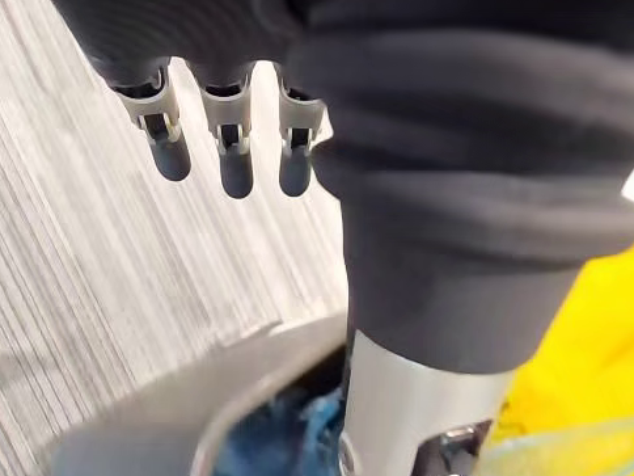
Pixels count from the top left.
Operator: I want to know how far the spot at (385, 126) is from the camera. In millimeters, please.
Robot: 63 mm
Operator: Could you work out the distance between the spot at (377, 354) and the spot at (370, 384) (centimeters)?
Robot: 1.3 cm
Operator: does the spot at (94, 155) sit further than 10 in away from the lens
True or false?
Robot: True
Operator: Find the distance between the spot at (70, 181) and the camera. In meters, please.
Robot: 0.502 m
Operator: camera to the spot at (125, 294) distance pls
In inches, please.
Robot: 19.9 in
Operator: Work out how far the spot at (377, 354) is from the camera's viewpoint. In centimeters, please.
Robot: 9.7 cm
